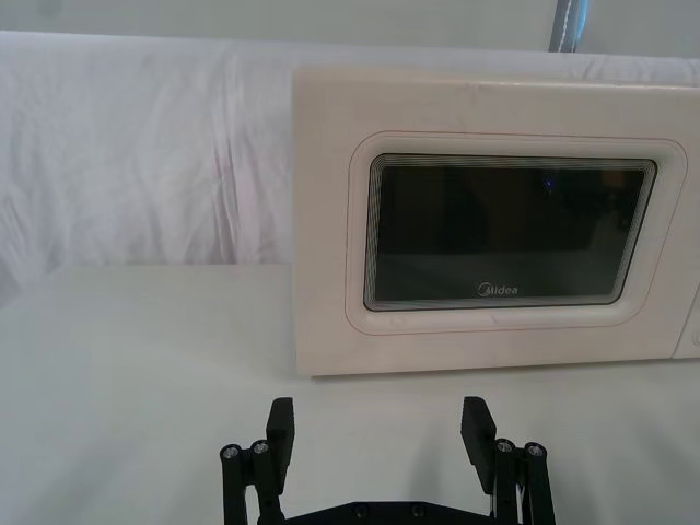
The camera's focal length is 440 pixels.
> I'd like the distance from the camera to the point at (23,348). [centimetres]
Close to 42.5 centimetres.
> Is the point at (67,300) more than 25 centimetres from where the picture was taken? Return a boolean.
True
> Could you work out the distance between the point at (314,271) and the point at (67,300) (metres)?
roughly 0.367 metres
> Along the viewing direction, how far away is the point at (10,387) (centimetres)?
37.4 centimetres, roughly.
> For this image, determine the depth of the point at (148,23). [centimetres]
79.5 centimetres, roughly.
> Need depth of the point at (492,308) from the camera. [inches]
Approximately 14.4 inches.
